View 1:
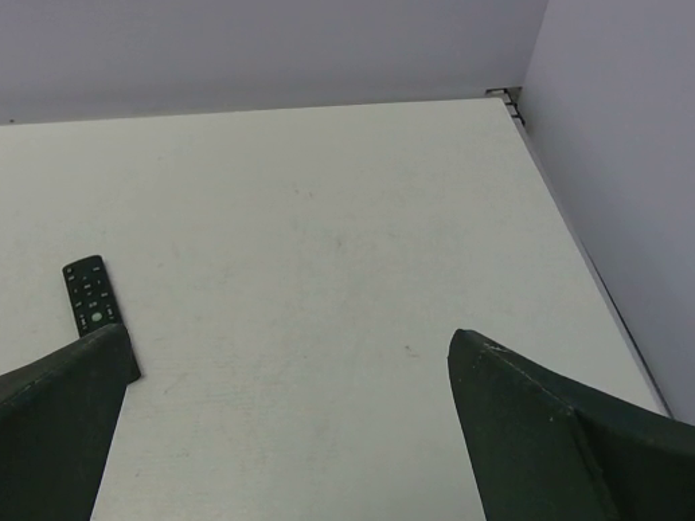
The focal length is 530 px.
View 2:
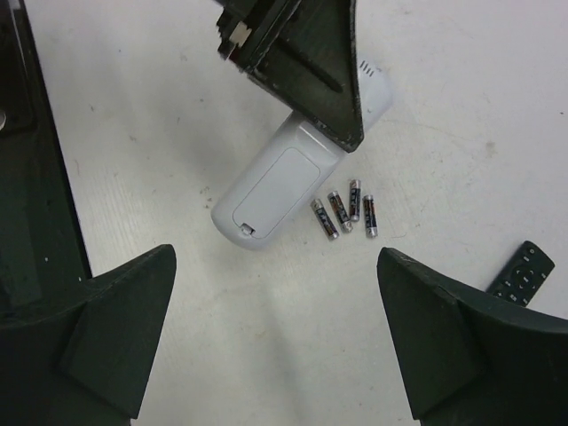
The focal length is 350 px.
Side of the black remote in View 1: left.
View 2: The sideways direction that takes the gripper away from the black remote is left.
